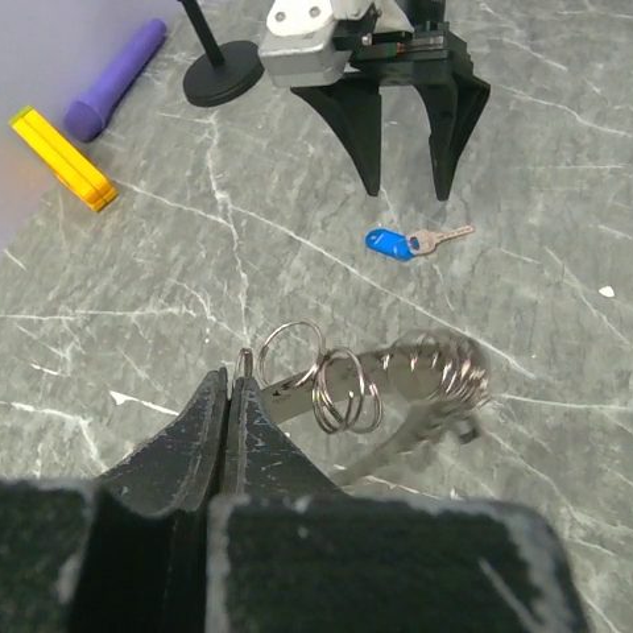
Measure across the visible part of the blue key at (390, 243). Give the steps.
Physical span ~ 4.0 cm
Opposite edges: (366, 235), (410, 250)
Span in pixels = sqrt((410 - 366)**2 + (250 - 235)**2) = 46 px
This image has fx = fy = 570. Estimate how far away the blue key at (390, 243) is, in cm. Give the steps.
Distance from the camera = focal length * physical span / span in pixels = 570 * 4.0 / 46 = 49.6 cm
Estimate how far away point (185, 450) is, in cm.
9.3
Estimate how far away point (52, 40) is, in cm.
70.3
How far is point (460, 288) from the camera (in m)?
0.431
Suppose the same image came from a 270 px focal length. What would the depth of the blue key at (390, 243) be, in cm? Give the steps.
Distance from the camera = focal length * physical span / span in pixels = 270 * 4.0 / 46 = 23.5 cm
